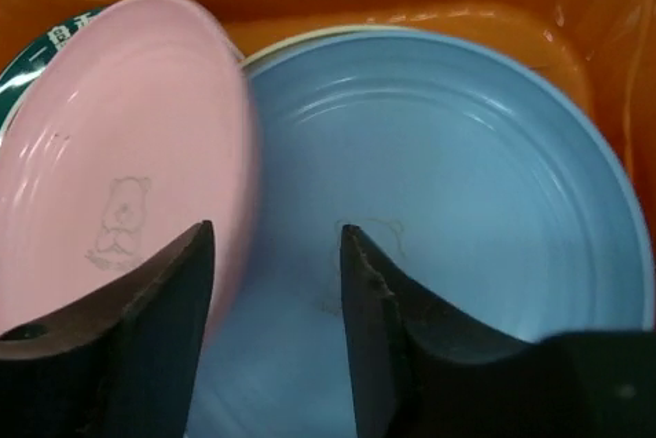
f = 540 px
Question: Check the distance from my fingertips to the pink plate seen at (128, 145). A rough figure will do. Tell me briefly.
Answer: My estimate: 10 cm.

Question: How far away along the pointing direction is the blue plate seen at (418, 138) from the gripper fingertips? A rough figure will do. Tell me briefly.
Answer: Approximately 8 cm.

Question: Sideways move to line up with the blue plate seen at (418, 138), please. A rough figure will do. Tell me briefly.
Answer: About 6 cm right, I think.

